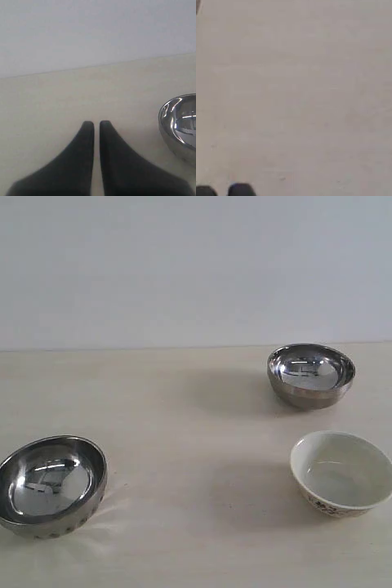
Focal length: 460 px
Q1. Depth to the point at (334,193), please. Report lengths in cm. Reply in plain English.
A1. By my estimate, the point at (334,193) is 33.5 centimetres from the camera.

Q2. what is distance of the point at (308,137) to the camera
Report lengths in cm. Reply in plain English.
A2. The camera sees the point at (308,137) at a depth of 37.8 centimetres.

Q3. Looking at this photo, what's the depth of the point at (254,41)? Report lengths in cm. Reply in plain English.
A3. Looking through the camera, the point at (254,41) is about 48.9 centimetres away.

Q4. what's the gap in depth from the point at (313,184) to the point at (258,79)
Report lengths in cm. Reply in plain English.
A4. Depth-wise, the point at (258,79) exceeds the point at (313,184) by 9.4 centimetres.

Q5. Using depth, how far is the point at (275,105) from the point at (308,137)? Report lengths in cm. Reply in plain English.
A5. A straight line from the point at (275,105) to the point at (308,137) would be 4.7 centimetres long.

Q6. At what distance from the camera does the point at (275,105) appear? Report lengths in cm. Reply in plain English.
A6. From where the picture was taken, the point at (275,105) is about 40.7 centimetres away.

